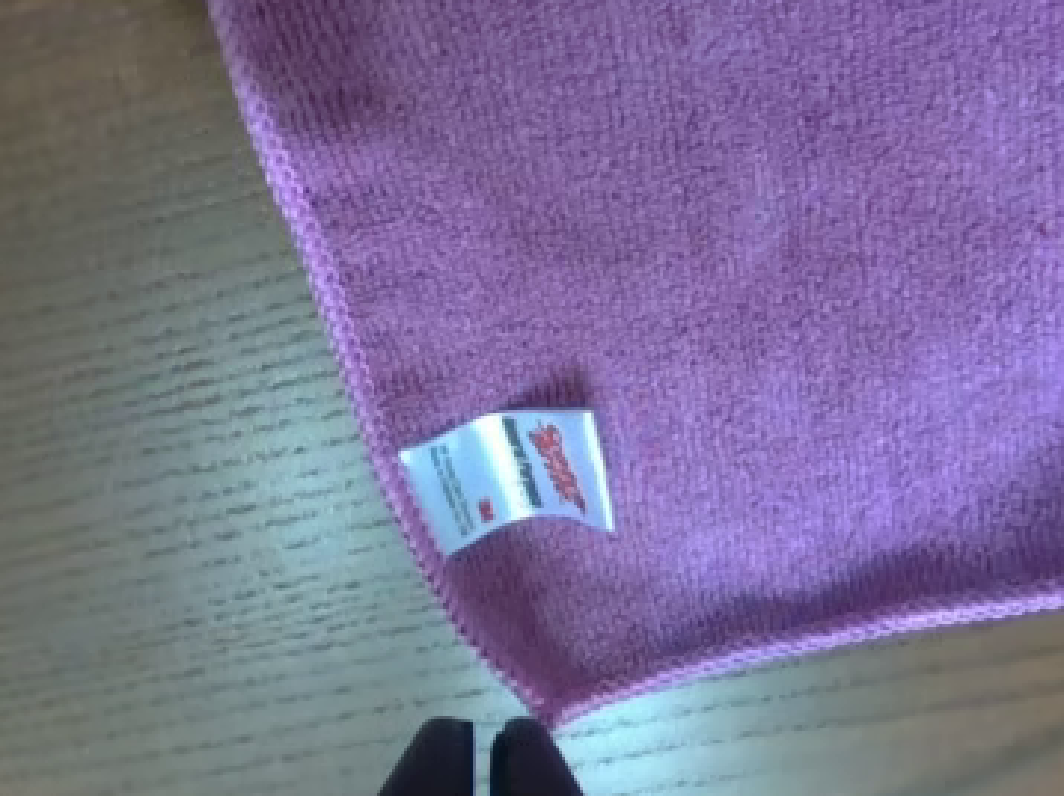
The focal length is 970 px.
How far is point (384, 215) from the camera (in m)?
0.147
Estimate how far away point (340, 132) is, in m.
0.143
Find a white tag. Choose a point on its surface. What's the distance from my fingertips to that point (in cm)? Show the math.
Where the fingertips would meet: pixel (466, 767), depth ~ 9.5 cm
White tag: pixel (512, 467), depth ~ 16.1 cm
Ahead = object depth - fingertip depth = 16.1 - 9.5 = 6.6 cm
Right of the fingertips ~ 0.7 cm
Down from the fingertips ~ -2.7 cm
Total distance = sqrt(ahead**2 + right**2 + down**2) = sqrt(6.6**2 + 0.7**2 + (-2.7)**2) = 7.2 cm
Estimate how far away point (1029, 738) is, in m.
0.204
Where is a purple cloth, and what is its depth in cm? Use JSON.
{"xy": [896, 185], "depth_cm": 15.0}
